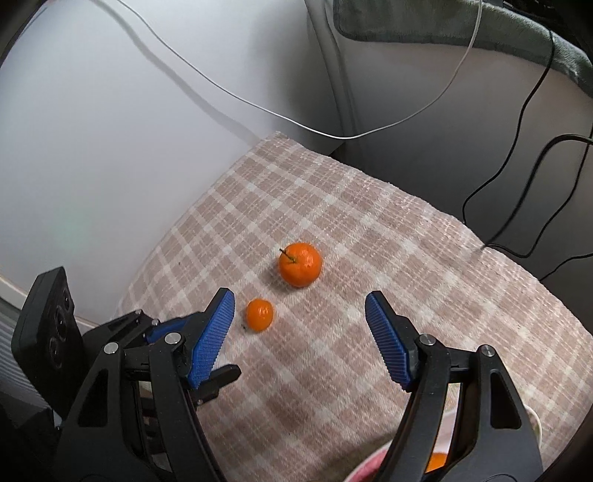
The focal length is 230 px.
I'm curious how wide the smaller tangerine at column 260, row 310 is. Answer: 2.4 centimeters
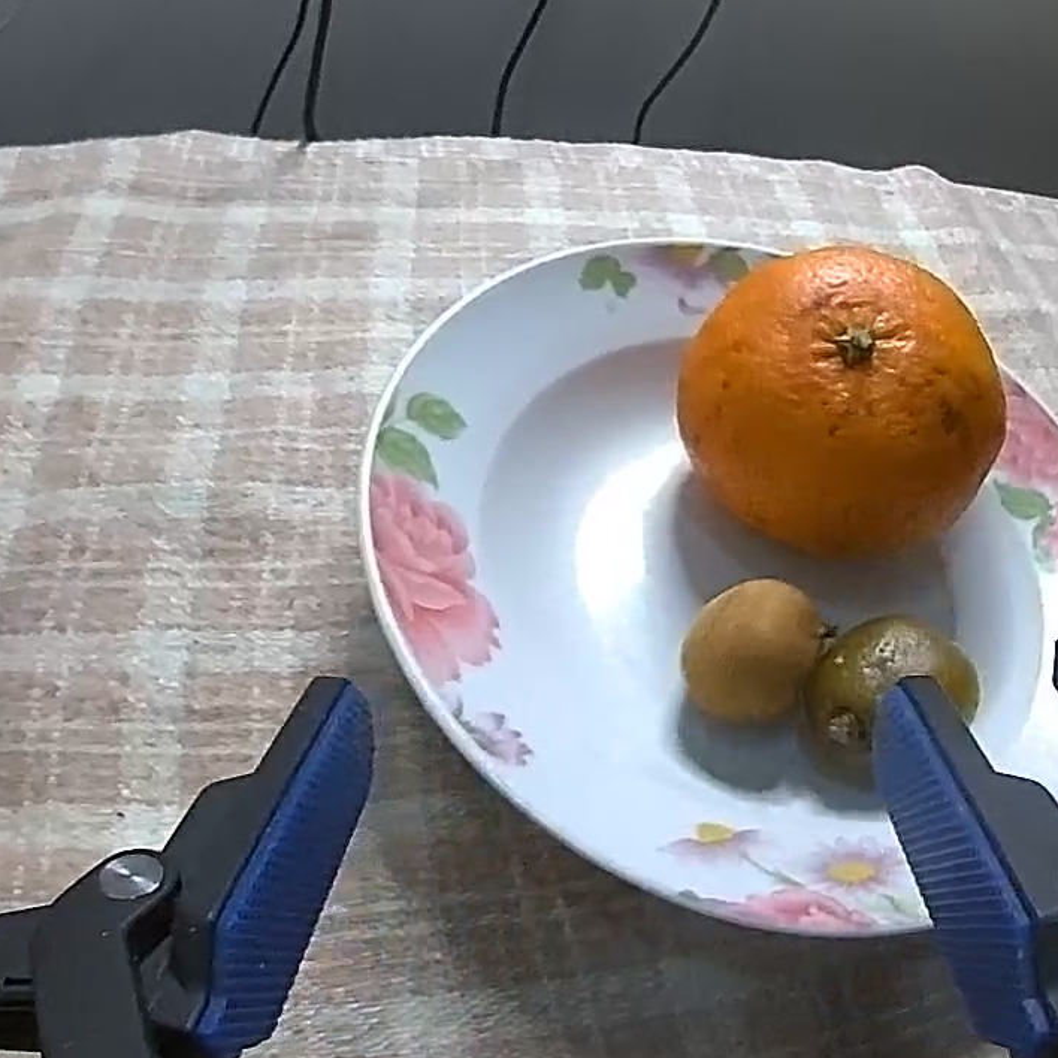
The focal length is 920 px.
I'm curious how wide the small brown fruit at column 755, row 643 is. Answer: 2.4 centimeters
